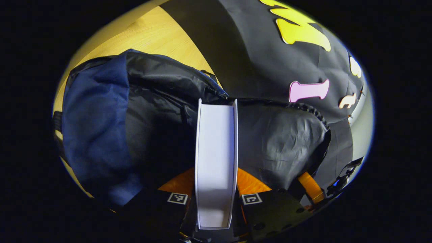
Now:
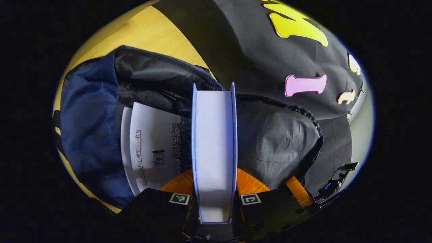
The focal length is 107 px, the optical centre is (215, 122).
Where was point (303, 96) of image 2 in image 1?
[306, 101]
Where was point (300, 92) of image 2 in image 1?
[303, 98]
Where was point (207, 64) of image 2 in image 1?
[213, 70]
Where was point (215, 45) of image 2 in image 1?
[222, 50]
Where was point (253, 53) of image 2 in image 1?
[259, 59]
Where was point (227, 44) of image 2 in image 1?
[234, 50]
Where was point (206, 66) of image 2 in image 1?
[212, 72]
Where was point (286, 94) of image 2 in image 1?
[290, 100]
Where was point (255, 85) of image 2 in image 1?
[260, 91]
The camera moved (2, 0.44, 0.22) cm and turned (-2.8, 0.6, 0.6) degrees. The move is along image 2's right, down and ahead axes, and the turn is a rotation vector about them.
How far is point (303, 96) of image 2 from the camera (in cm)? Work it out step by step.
In image 1: (306, 101)
Lens distortion: too large to triangulate
Depth by eye ≈ 44.8 cm
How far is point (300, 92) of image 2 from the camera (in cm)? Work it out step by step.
In image 1: (303, 98)
Lens distortion: too large to triangulate
Depth by eye ≈ 43.1 cm
